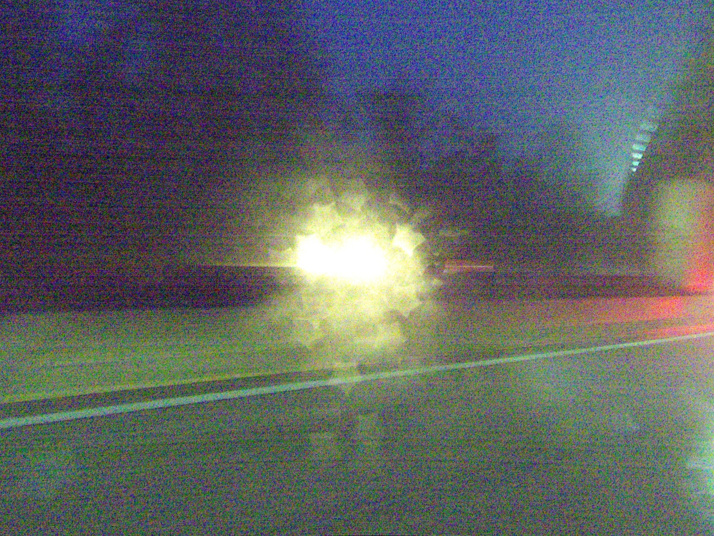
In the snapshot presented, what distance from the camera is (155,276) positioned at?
8.01 metres

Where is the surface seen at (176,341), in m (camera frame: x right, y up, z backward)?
(-2.37, -0.93, -5.89)

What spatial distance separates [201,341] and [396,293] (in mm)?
3706

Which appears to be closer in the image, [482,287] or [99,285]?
[99,285]

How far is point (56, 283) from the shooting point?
23.1 feet

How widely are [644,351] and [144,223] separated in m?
34.1

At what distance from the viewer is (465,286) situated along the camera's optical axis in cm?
966

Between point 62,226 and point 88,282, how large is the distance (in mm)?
31531

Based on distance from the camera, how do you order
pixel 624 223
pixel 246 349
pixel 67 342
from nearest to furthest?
pixel 67 342 → pixel 246 349 → pixel 624 223

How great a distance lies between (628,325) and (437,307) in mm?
6232

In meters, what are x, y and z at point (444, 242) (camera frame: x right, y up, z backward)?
(3.80, 1.08, -18.97)

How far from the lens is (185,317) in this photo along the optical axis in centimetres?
598

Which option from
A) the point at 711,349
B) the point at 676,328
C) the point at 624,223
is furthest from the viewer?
the point at 624,223

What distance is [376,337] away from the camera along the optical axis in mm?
7330

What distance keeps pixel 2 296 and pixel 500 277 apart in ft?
33.2

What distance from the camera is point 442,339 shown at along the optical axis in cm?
796

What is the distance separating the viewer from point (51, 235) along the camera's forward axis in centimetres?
2893

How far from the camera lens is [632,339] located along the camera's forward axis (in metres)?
9.45

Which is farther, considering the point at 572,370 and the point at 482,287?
the point at 482,287

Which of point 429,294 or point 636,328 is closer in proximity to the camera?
point 429,294

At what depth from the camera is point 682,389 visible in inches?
213

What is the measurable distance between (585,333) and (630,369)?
3.85 metres

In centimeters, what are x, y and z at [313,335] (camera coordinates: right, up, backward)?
(-67, -101, -686)
